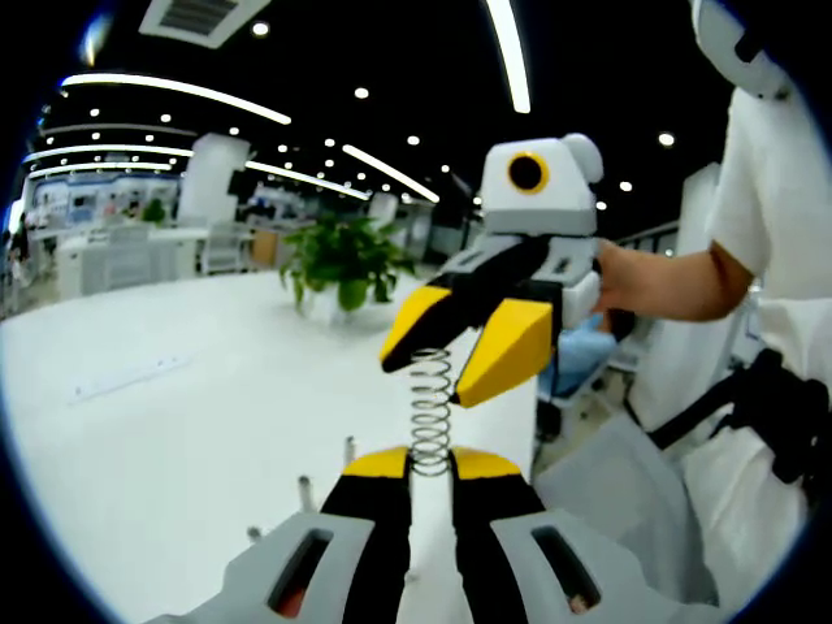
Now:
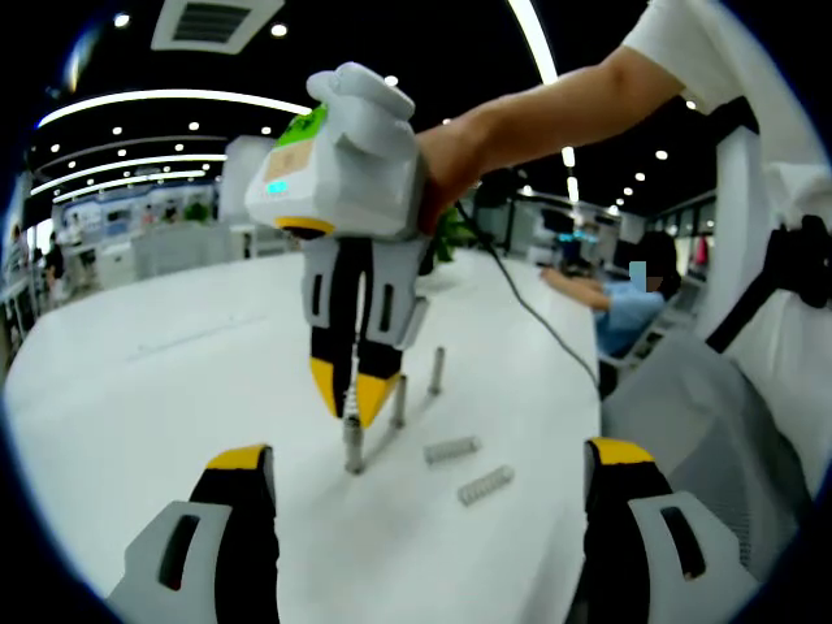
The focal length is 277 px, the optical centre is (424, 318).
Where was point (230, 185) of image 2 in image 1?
[193, 183]
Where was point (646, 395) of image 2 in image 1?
[579, 484]
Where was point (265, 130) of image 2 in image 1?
[233, 131]
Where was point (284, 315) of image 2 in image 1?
[210, 362]
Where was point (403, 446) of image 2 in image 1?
hidden
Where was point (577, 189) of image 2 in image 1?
hidden
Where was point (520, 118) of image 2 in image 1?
moved
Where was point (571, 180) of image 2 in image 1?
hidden
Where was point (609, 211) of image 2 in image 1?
hidden
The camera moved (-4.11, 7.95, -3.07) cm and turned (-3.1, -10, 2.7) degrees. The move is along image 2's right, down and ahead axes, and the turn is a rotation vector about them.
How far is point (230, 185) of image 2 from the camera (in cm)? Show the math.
In image 1: (193, 183)
Lens distortion: too large to triangulate
Estimated depth ≈ 377.4 cm
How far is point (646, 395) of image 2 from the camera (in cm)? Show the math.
In image 1: (579, 484)
Lens distortion: too large to triangulate
Estimated depth ≈ 25.4 cm
